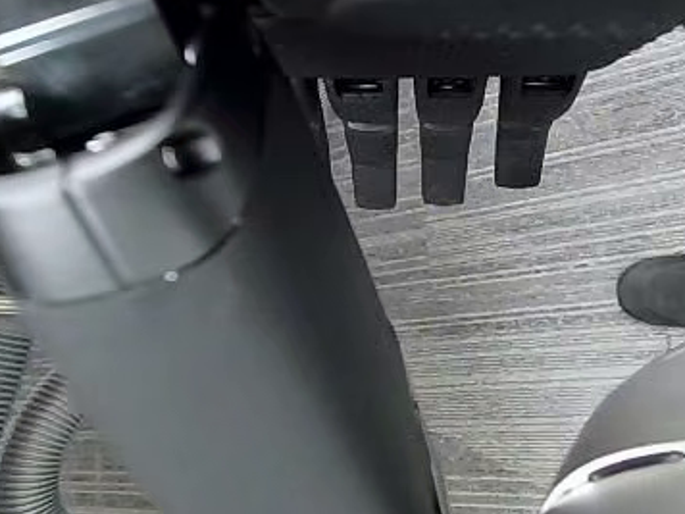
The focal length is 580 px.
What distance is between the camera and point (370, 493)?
0.082 m

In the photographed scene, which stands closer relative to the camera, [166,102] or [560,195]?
[166,102]

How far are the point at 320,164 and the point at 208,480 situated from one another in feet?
0.134

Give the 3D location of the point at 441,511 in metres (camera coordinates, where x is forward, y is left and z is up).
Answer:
(0.101, -0.017, -0.044)

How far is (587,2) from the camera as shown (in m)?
0.054

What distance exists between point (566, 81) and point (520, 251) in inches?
20.89

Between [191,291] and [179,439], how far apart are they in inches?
0.81

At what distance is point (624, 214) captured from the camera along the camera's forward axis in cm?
55.4

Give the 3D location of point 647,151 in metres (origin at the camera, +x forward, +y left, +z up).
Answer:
(0.542, -0.304, 0.106)

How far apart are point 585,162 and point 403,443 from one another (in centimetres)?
55.9

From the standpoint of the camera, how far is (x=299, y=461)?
0.244 ft

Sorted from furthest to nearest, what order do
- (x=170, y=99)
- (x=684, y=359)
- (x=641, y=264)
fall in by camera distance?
1. (x=641, y=264)
2. (x=684, y=359)
3. (x=170, y=99)

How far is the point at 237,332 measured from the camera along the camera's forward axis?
0.063 m

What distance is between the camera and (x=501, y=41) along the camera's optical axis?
7.1cm

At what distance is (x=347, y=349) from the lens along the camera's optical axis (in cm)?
7.4

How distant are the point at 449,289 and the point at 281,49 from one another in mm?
593

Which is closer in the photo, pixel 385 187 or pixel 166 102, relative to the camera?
pixel 166 102

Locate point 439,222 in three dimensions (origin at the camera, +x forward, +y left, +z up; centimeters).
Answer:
(65.9, -11.2, 4.1)

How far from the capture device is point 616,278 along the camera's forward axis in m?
0.559

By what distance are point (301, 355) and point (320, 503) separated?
24mm

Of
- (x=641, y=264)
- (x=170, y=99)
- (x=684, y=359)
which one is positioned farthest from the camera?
(x=641, y=264)

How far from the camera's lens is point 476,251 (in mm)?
636

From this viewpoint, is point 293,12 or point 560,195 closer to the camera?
point 293,12
